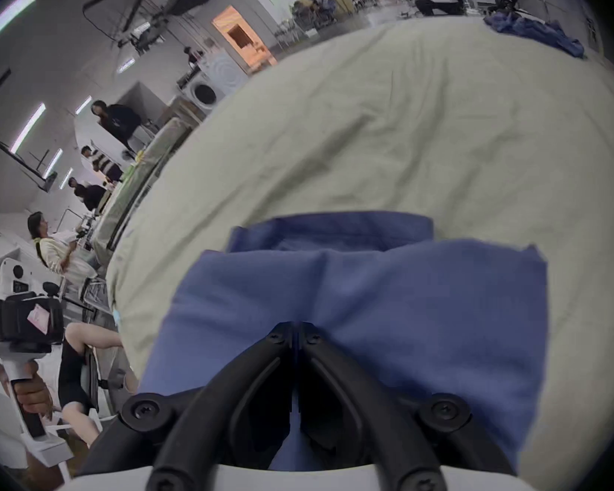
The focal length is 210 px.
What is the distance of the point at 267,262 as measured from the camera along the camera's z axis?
129 mm

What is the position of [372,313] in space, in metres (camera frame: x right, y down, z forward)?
(0.033, 0.033, 0.098)

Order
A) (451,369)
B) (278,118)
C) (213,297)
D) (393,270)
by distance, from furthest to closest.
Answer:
1. (278,118)
2. (213,297)
3. (393,270)
4. (451,369)

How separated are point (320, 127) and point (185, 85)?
2.942 m

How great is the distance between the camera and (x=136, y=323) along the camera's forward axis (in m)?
0.239

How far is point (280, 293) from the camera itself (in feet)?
0.398

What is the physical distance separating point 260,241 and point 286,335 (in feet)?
0.323

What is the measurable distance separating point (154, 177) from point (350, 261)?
64.64 inches

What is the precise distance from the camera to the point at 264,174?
0.244m

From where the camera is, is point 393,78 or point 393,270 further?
point 393,78

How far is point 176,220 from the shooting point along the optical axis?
324mm

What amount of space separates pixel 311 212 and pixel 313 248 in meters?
0.038

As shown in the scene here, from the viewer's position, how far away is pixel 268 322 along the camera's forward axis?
118 millimetres

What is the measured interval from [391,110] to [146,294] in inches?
16.45

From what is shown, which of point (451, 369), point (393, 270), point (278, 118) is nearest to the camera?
point (451, 369)

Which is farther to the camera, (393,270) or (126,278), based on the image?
(126,278)

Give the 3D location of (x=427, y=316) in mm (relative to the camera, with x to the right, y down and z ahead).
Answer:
(57, 33, 85)

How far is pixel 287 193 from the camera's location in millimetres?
202

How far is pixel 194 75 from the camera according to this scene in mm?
1731

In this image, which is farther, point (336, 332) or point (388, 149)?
point (388, 149)

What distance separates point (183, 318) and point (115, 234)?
143.2 cm

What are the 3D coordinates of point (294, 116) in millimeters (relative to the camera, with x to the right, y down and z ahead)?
(-17, -205, 295)

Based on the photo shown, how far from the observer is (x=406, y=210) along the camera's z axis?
0.443 feet
